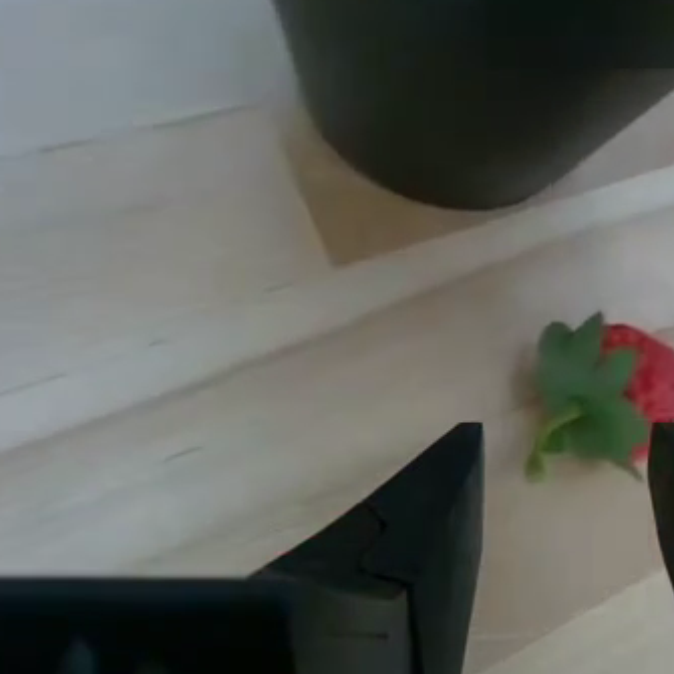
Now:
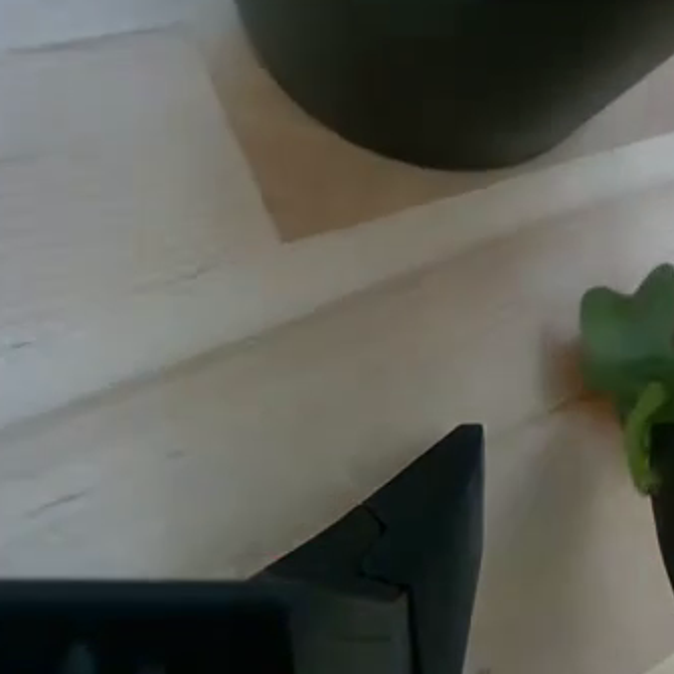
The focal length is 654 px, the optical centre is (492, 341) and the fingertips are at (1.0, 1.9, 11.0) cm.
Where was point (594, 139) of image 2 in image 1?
[578, 182]
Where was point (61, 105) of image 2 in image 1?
[168, 170]
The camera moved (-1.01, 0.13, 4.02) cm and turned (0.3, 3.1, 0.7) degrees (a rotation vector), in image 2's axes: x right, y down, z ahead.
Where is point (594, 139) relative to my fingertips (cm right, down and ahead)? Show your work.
Same point in image 1: (578, 182)
Lens distortion: small
With the camera's turn undone = (578, 182) rotated by (-0.3, -3.1, -0.7) degrees = (540, 186)
Parallax in x = 540 - 594 = -54 px
Pixels from centre = 540 - 492 = 48 px
Depth = (focal length × move right - pixels from centre × move ahead) / parallax = (654 × (-1.01) - 48 × 4.02) / (-54) = (-660.54 - 192.96) / (-54) = -853.5 / (-54) = 15.8 cm
Right of the camera = (x - centre x) × depth / focal length = (594 - 492) × 15.8 / 654 = 2.5 cm
Down from the camera = (y - centre y) × depth / focal length = (139 - 341) × 15.8 / 654 = -4.9 cm
Offset = (right, down, depth) - fingertips = (2.5, -4.9, 15.8) - (1.0, 1.9, 11.0) = (1.5, -6.8, 4.8) cm
Between the fingers? no
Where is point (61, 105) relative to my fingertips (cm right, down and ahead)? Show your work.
Same point in image 1: (168, 170)
Lens distortion: small
With the camera's turn undone = (168, 170) rotated by (-0.3, -3.1, -0.7) degrees = (121, 173)
Parallax in y = 173 - 105 = 68 px
Pixels from centre = 173 - 341 = -168 px
Depth = (focal length × move down - pixels from centre × move ahead) / parallax = (654 × 0.13 - (-168) × 4.02) / 68 = (85.02 - (-675.36)) / 68 = 760.38 / 68 = 11.2 cm
Right of the camera = (x - centre x) × depth / focal length = (61 - 492) × 11.2 / 654 = -7.4 cm
Down from the camera = (y - centre y) × depth / focal length = (105 - 341) × 11.2 / 654 = -4.0 cm
Offset = (right, down, depth) - fingertips = (-7.4, -4.0, 11.2) - (1.0, 1.9, 11.0) = (-8.4, -5.9, 0.2) cm
Between the fingers? no
